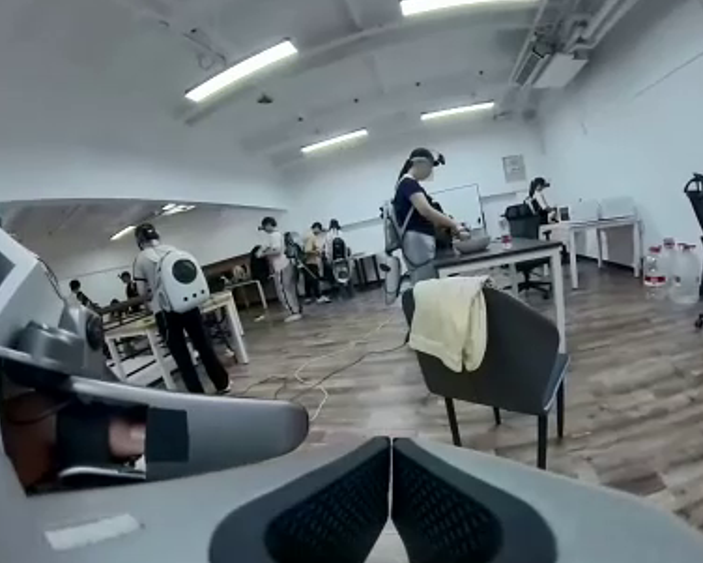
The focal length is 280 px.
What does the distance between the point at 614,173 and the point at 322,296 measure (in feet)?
16.251

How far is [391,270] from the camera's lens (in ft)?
7.059

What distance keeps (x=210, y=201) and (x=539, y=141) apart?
19.905 ft

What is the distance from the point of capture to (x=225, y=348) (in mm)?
3079

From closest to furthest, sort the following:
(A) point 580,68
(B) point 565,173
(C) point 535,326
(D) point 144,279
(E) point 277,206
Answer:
1. (C) point 535,326
2. (D) point 144,279
3. (A) point 580,68
4. (B) point 565,173
5. (E) point 277,206

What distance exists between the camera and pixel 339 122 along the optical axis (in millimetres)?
4713

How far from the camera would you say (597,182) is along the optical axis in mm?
2958

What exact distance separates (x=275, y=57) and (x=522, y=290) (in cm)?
351.8

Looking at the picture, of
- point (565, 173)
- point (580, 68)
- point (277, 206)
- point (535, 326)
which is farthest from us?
point (277, 206)

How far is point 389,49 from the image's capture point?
3.102m

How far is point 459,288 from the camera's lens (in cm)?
57.4

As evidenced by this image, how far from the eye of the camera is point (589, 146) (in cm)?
295.7

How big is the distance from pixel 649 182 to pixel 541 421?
10.623 ft

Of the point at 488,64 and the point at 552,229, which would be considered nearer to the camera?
the point at 552,229

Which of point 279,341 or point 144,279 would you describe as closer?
point 144,279

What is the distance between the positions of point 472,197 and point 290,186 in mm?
3680

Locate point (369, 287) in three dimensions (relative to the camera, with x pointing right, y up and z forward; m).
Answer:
(0.349, -0.109, 5.628)

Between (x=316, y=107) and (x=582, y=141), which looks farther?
(x=316, y=107)

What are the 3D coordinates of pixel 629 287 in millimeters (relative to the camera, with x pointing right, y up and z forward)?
(2880, -15, 2121)

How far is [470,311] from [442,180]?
5.246 m

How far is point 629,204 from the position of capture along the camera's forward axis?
230.7cm

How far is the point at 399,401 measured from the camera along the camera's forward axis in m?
1.553

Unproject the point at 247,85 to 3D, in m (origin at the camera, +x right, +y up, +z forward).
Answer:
(-1.413, 2.551, 3.289)
